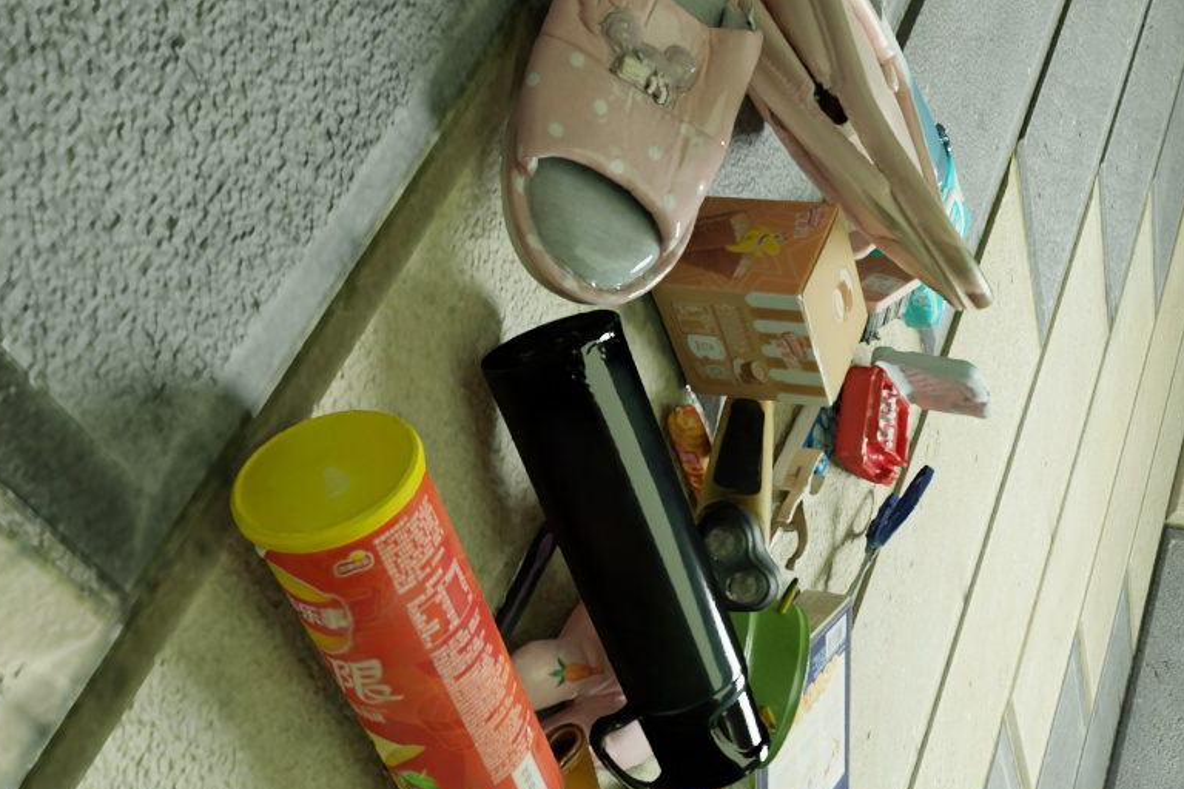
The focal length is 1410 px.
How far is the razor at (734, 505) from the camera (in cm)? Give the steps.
Opposite edges: (730, 398), (749, 612)
Real size across the line of sight ≈ 12.4 cm
Size in the image = sqrt((749 - 730)^2 + (612 - 398)^2) = 215 px
Distance from the camera = focal length * real size / size in the image = 1410 * 12.4 / 215 = 81.3 cm
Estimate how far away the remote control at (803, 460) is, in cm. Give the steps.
Opposite edges: (828, 405), (774, 531)
Real size across the line of sight ≈ 9.9 cm
Size in the image = sqrt((828 - 774)^2 + (531 - 405)^2) = 137 px
Distance from the camera = focal length * real size / size in the image = 1410 * 9.9 / 137 = 101.9 cm
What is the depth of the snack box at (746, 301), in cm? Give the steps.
Opposite edges: (653, 299), (864, 299)
Real size across the line of sight ≈ 12.4 cm
Size in the image = 864 - 653 = 211 px
Distance from the camera = focal length * real size / size in the image = 1410 * 12.4 / 211 = 82.9 cm
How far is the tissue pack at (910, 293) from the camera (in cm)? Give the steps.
Opposite edges: (949, 157), (906, 325)
Real size across the line of sight ≈ 14.4 cm
Size in the image = sqrt((949 - 906)^2 + (325 - 157)^2) = 173 px
Distance from the camera = focal length * real size / size in the image = 1410 * 14.4 / 173 = 117.4 cm
